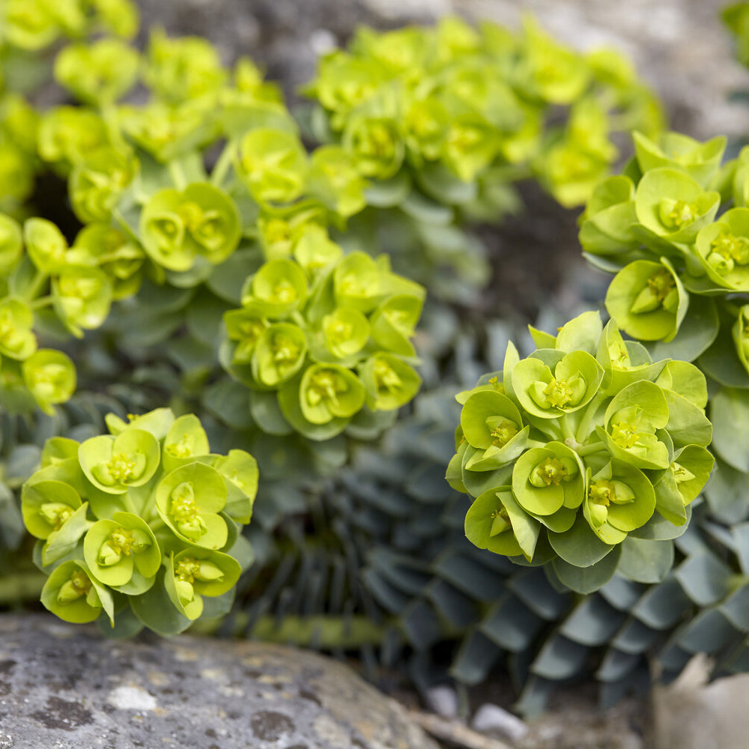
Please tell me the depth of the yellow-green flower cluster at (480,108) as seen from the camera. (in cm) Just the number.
33.4
